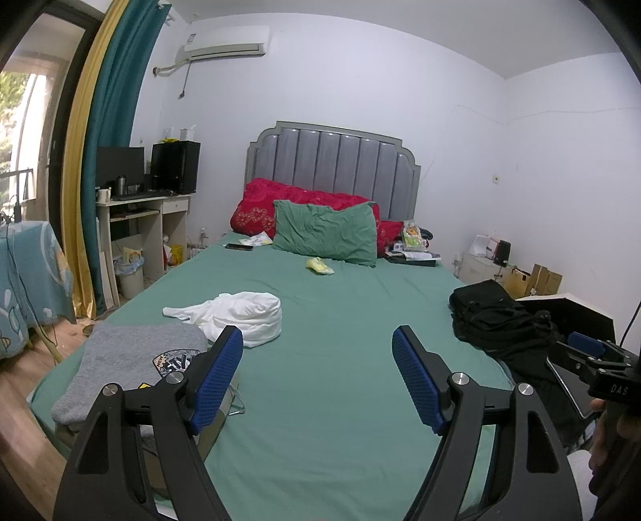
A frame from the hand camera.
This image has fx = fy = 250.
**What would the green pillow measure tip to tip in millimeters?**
close to 606 millimeters

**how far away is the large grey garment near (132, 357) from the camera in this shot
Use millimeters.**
Its depth is about 301 millimeters.

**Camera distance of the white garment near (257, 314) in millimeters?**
Roughly 588 millimeters from the viewpoint.

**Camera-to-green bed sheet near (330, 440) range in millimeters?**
I'd say 345 millimeters.

